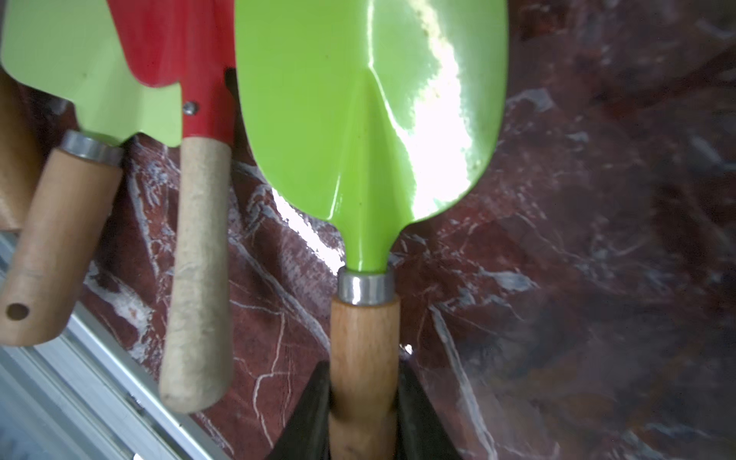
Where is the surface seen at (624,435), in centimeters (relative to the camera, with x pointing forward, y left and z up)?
(10.6, -10.8, -8.0)

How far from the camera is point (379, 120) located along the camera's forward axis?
7.4cm

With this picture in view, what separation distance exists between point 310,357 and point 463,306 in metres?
0.075

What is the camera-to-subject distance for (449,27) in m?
0.065

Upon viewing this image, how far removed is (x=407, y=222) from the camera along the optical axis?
0.081m

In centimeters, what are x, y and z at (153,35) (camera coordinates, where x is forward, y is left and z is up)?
(10.5, 8.5, 7.2)

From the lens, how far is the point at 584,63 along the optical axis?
3.47 inches

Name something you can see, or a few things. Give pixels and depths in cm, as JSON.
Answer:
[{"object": "lime-green trowel", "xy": [370, 112], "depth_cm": 7.3}]

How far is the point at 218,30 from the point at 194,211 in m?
0.067

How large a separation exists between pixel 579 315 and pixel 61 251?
0.214 metres

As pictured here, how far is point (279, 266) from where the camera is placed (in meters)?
0.120

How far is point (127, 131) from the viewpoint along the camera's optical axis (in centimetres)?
11.6

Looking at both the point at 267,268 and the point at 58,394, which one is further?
the point at 58,394

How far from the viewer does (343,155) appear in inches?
3.03

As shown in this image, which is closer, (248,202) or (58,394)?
(248,202)

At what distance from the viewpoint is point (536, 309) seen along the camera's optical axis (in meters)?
0.104

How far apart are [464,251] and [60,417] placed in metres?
0.252

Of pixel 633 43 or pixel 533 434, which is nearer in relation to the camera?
pixel 633 43
